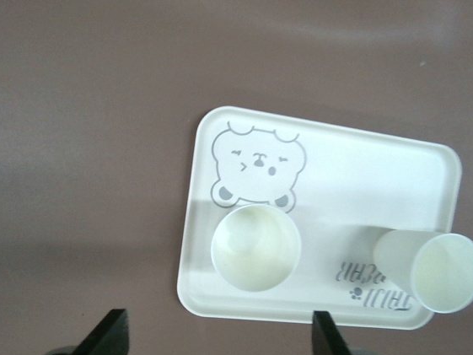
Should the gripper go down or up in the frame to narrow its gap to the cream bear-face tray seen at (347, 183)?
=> up
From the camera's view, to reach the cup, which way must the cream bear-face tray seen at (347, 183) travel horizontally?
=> right
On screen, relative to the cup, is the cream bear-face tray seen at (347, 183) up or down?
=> up
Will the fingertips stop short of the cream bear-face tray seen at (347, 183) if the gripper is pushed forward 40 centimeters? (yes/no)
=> No
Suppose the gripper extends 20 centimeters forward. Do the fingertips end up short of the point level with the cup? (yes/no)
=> No
